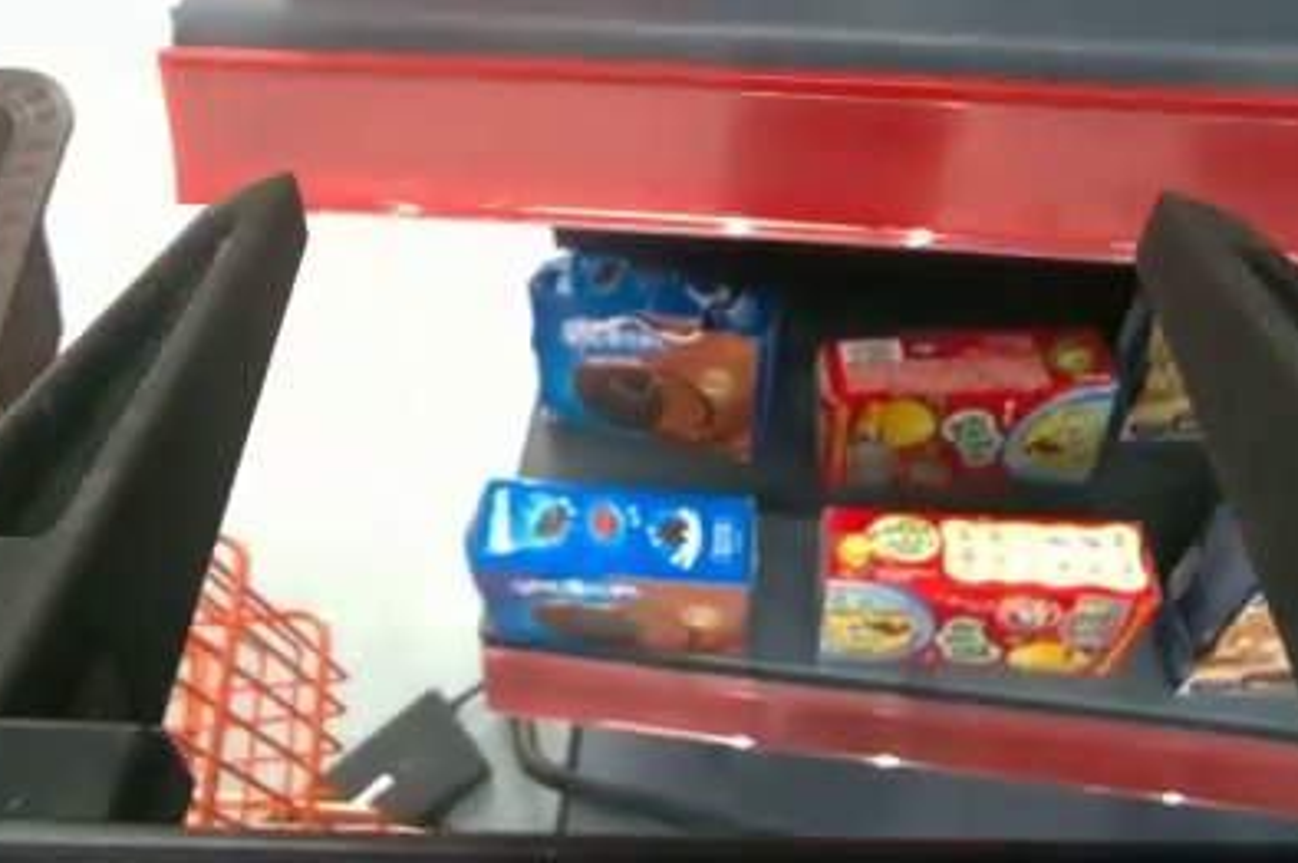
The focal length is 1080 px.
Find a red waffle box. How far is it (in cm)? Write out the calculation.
Location: (1006, 594)
Edge pixels: (825, 584), (1157, 601)
Apparent size = √((1157 − 825)² + (601 − 584)²) = 332 px
Physical size ≈ 14.3 cm
Distance from the camera = focal length × physical size / apparent size = 1080 × 14.3 / 332 = 46.5 cm
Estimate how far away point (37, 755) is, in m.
0.065
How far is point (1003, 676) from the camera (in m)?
0.518
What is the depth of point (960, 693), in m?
0.516
